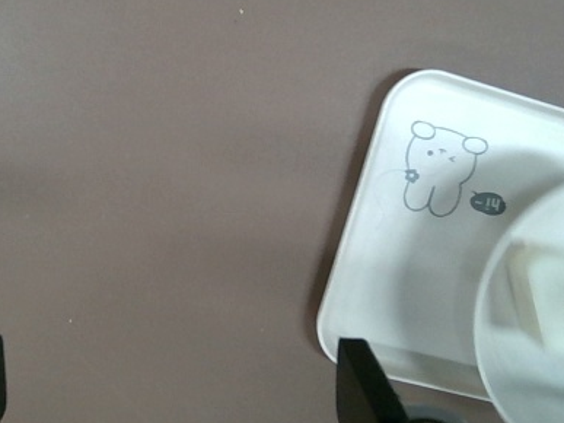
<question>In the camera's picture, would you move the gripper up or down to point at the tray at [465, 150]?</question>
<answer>up</answer>
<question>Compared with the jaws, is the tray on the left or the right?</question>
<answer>right</answer>
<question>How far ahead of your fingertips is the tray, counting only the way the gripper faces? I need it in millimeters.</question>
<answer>241</answer>
